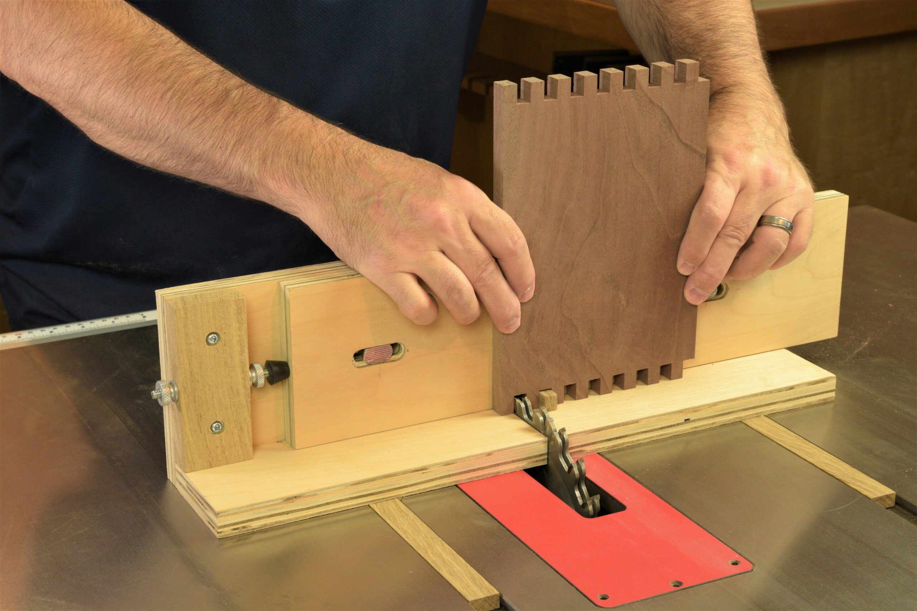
How far back from the lens is the plywood jig base? Answer in mm. Digits only.
Answer: 996
What's the depth to the spot at [463, 214]? Answer in mm. Digits only.
Answer: 961
what depth is the wooden runner strip at [822, 460] at
Answer in mm. Digits only.
Answer: 1006
